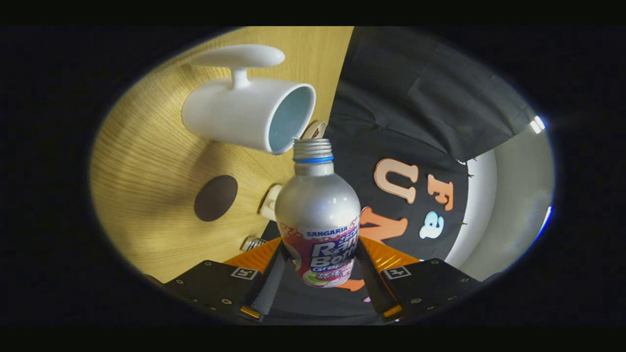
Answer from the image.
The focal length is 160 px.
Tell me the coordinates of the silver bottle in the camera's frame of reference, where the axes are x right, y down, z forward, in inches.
(0.0, 0.6, 3.7)

